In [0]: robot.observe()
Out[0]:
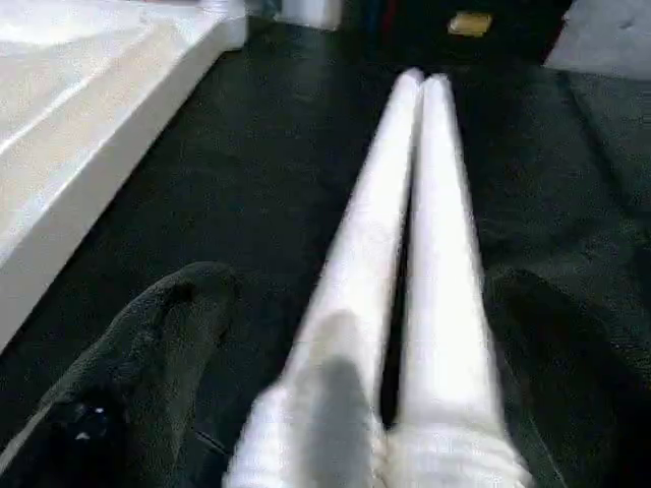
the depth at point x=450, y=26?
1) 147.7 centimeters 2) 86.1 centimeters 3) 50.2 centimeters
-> 3)
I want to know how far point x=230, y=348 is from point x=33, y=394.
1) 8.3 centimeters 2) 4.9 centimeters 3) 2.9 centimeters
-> 1)
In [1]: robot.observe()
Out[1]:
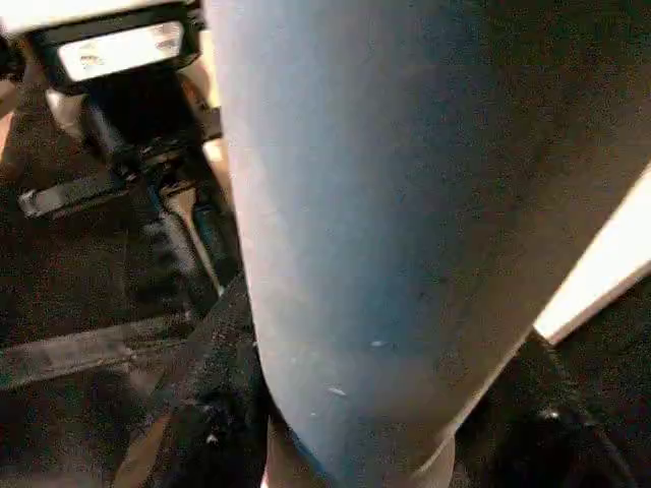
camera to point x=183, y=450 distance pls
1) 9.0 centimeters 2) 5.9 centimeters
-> 2)
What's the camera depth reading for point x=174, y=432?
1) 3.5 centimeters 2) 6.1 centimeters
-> 2)
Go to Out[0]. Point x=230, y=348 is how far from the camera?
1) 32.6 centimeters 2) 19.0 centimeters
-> 2)
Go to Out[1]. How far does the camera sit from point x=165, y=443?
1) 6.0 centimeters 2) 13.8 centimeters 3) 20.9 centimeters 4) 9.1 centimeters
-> 1)
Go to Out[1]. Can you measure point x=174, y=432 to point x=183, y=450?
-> 0.3 centimeters.
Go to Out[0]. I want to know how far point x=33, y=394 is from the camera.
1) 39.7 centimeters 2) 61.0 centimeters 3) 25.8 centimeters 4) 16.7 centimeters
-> 4)
